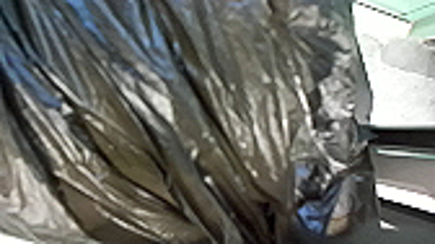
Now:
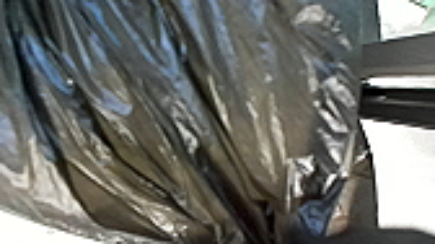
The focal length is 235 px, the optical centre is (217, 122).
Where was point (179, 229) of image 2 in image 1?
[180, 236]
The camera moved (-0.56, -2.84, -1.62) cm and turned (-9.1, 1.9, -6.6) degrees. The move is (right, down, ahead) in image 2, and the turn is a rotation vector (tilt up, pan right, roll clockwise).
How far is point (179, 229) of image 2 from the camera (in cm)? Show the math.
Same point in image 1: (180, 236)
Lens distortion: small
With the camera's turn undone = (180, 236) rotated by (9.1, -1.9, 6.6) degrees = (164, 188)
Shift in y = 188 - 229 = -41 px
Pixels from centre = 188 - 122 = 66 px
Depth = (focal length * move down - pixels from centre * move ahead) / shift = (235 * (-2.84) - 66 * (-1.62)) / (-41) = (-667.4 - (-106.92)) / (-41) = -560.48 / (-41) = 13.7 cm
